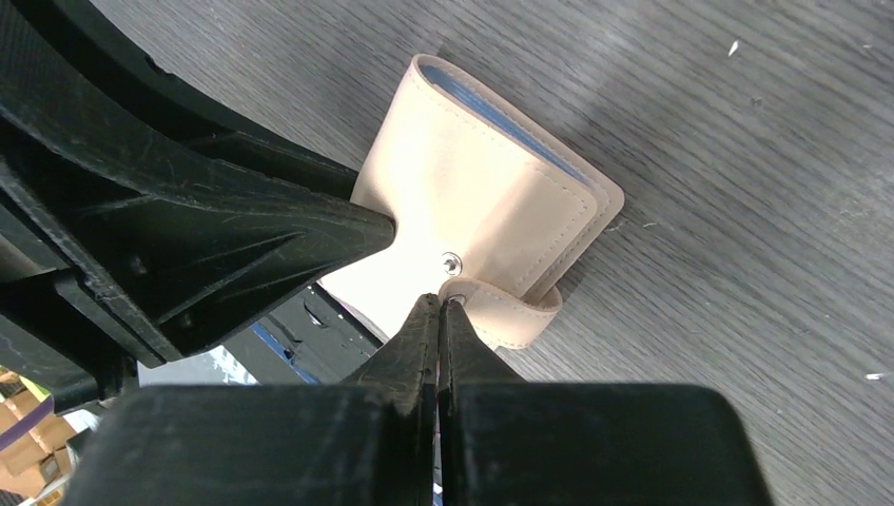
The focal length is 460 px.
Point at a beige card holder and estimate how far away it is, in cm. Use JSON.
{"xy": [498, 202], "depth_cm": 13.6}
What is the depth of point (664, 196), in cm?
13.1
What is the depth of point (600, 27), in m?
0.123
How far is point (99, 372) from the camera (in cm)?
11.7
